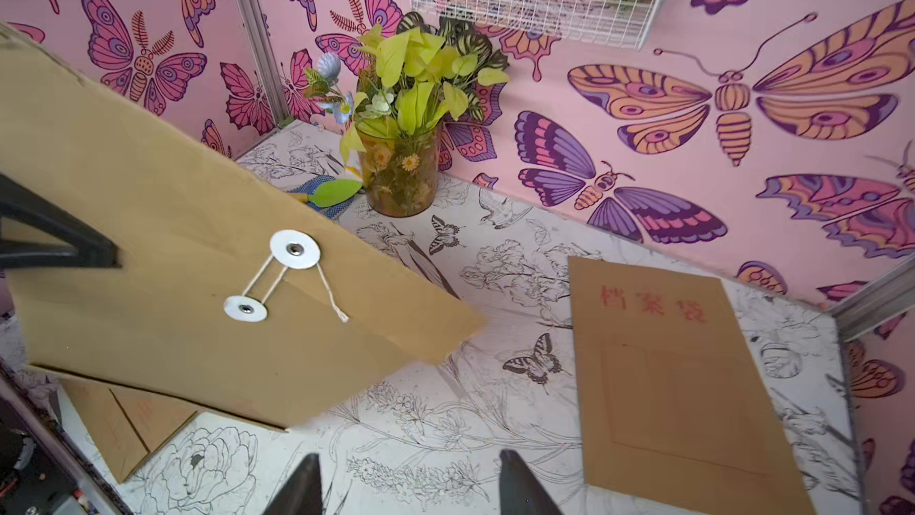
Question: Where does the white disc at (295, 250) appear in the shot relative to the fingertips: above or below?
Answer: In the shot, the white disc at (295, 250) is above the fingertips.

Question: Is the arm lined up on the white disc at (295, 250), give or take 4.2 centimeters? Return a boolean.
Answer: False

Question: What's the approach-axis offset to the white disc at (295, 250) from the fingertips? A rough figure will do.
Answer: About 0.10 meters, forward only.

